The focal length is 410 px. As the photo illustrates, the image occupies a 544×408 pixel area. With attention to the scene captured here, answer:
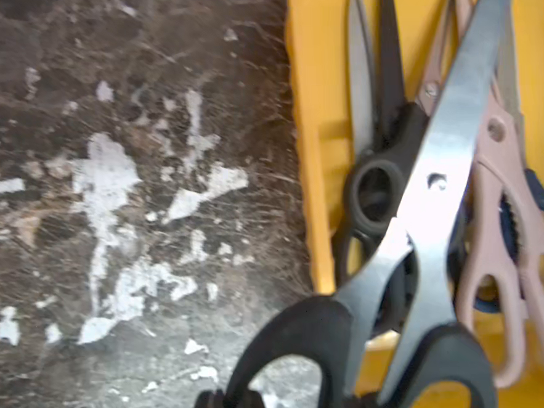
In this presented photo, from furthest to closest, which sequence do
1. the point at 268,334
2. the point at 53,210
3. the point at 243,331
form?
1. the point at 243,331
2. the point at 53,210
3. the point at 268,334

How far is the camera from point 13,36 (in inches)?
7.60

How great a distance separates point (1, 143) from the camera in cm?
19.7

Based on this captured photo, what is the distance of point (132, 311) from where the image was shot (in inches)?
8.50

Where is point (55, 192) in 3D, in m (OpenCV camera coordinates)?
(-0.112, -0.006, 0.204)

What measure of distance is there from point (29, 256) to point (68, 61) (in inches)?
3.79

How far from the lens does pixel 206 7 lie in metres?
0.208

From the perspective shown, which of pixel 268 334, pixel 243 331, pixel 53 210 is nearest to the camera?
pixel 268 334

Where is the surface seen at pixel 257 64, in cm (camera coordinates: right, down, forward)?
(-0.9, -6.9, 21.5)

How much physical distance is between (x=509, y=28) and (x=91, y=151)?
0.228m

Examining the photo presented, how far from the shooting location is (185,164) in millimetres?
213

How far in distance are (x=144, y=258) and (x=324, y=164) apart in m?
0.106

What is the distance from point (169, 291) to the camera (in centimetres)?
21.8

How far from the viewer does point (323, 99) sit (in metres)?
0.221

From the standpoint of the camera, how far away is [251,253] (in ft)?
0.734

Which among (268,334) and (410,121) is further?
(410,121)

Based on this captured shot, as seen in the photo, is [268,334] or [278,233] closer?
[268,334]

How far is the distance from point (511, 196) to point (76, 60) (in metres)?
0.228

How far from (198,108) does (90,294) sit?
108 millimetres

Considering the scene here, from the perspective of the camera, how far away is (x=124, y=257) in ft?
0.697

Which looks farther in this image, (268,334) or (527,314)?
(527,314)

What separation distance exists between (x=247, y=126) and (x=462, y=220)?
4.64 inches

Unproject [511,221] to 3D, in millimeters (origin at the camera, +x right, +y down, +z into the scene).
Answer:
(119, 7, 224)
